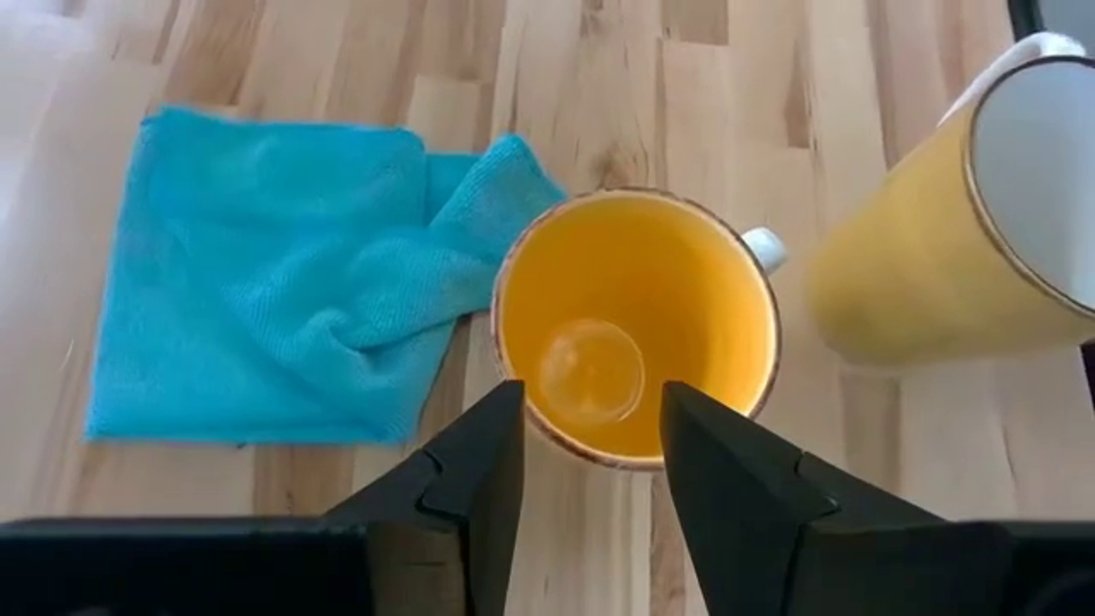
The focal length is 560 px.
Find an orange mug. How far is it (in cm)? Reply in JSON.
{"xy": [633, 307], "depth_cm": 21.3}
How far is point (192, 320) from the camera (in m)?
0.24
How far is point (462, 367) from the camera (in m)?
0.26
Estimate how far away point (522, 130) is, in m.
0.30
